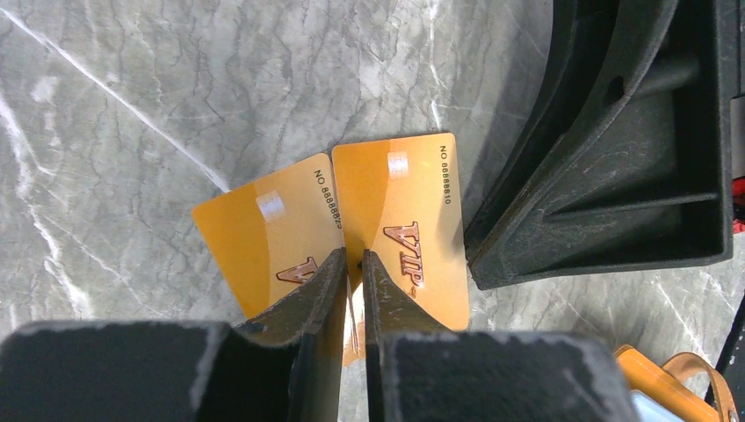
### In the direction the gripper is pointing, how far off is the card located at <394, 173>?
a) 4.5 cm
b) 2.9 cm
b)

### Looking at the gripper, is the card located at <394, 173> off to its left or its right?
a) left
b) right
b)

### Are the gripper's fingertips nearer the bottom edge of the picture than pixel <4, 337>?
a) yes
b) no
b)

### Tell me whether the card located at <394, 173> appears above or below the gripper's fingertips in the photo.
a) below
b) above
b)

